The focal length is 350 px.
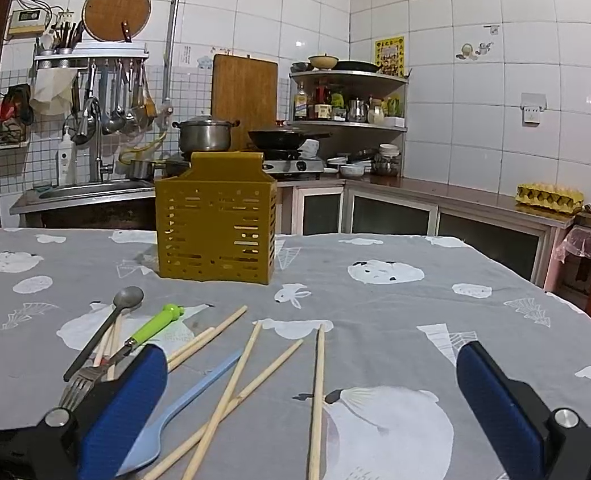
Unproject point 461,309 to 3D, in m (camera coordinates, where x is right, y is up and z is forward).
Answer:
(0.195, -0.082, 0.376)

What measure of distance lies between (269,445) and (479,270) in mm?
447

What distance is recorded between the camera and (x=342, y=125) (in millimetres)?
1975

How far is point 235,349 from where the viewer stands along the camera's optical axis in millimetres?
299

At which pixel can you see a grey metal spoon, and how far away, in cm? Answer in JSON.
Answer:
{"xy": [103, 329], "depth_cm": 30.2}

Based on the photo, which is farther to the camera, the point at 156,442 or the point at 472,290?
the point at 472,290

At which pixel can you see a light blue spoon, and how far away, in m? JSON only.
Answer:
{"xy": [149, 442], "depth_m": 0.179}

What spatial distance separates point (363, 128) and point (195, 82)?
107.3cm

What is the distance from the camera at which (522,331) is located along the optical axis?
0.316m

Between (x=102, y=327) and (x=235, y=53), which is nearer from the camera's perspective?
(x=102, y=327)

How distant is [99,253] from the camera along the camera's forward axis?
20.17 inches

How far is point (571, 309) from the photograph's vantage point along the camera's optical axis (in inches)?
13.45

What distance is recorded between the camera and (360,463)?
0.178m

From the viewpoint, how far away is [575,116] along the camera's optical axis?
122.5 cm

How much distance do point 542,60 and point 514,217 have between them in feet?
3.215

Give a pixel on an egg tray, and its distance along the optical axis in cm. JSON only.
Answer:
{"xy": [549, 197], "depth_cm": 120.1}

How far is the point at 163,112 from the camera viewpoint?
1610 millimetres

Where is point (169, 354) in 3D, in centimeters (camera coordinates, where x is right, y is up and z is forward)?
(-11.0, -9.9, 28.0)

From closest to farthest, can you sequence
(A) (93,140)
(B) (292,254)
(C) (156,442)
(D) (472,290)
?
(C) (156,442)
(D) (472,290)
(B) (292,254)
(A) (93,140)

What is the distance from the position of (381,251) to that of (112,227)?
104.9 cm

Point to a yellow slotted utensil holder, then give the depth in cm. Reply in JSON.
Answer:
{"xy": [216, 229], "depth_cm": 42.9}
